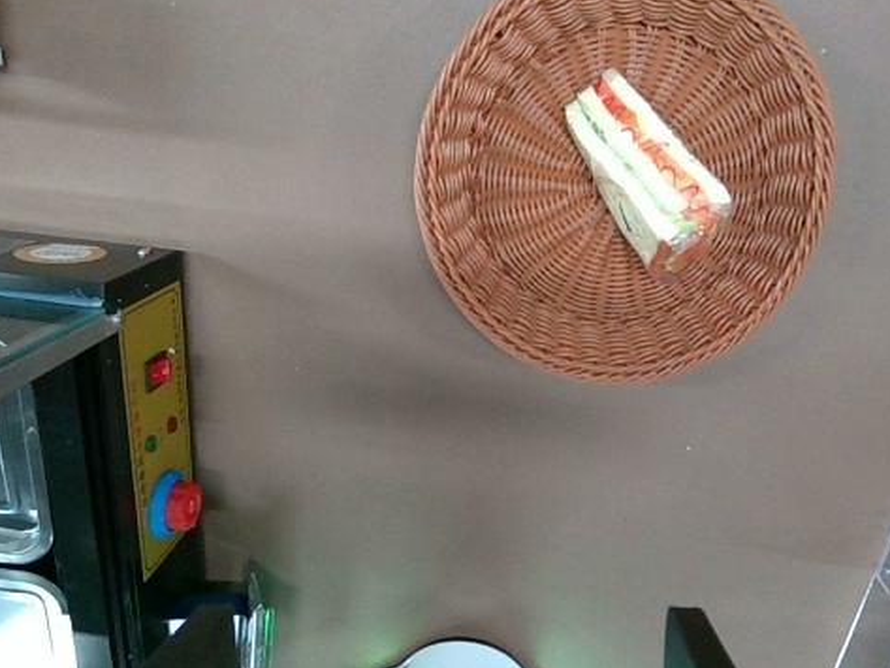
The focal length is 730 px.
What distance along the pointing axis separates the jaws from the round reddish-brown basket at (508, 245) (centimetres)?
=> About 42.9 centimetres, forward only.
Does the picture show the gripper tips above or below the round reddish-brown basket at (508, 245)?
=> In the picture, the gripper tips are below the round reddish-brown basket at (508, 245).
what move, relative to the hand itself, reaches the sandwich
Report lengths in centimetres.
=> It needs 10.0 centimetres to the right, 13.0 centimetres up and 32.1 centimetres forward.
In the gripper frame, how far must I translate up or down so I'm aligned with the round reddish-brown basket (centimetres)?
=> I'd say 9.1 centimetres up.
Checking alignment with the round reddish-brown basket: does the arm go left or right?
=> I'd say right.
